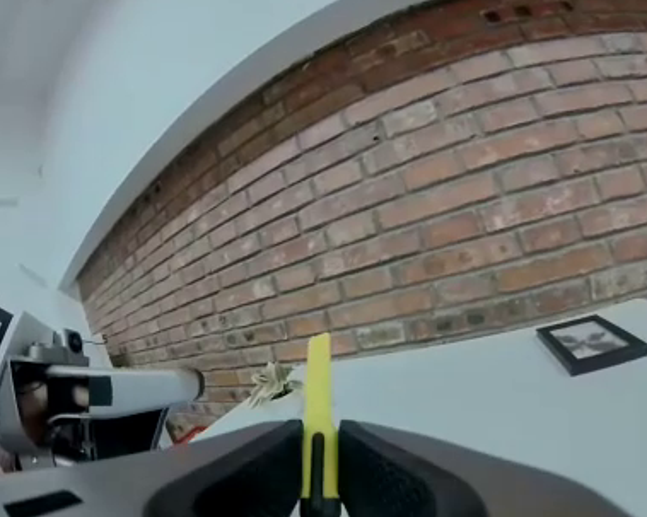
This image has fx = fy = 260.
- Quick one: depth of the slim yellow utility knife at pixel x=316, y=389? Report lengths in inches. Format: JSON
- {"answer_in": 4.3}
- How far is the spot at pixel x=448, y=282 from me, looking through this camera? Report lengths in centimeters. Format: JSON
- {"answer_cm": 46.1}
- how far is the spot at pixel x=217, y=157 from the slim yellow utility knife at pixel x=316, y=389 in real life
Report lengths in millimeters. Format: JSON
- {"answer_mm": 757}
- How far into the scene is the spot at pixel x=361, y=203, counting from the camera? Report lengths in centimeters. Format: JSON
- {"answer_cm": 53.4}
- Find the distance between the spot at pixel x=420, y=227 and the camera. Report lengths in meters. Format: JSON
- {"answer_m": 0.483}
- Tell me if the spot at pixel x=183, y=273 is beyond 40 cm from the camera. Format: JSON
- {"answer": true}
